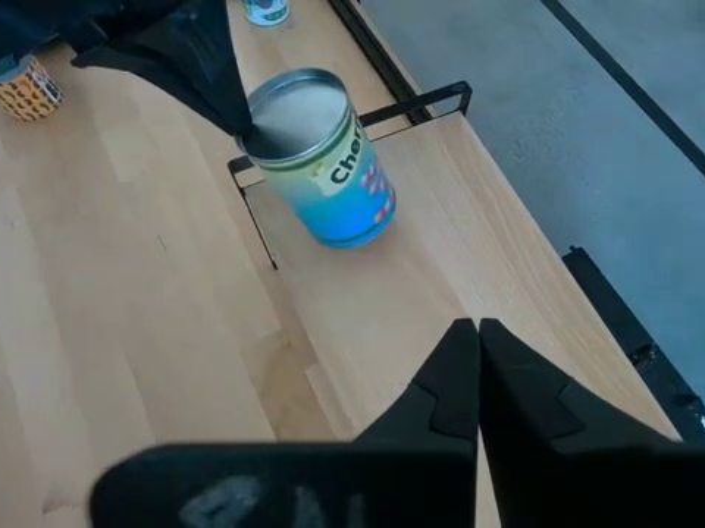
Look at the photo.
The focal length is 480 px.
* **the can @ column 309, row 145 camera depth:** 25.6 centimeters.
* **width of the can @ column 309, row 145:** 6.2 centimeters.
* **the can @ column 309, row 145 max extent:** 11.7 centimeters.
